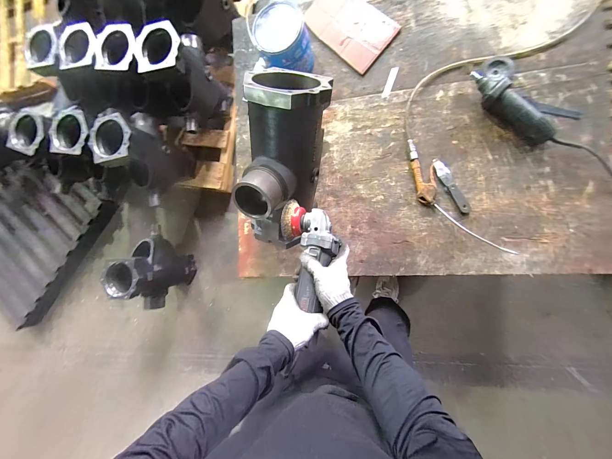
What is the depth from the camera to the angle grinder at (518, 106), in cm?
76.3
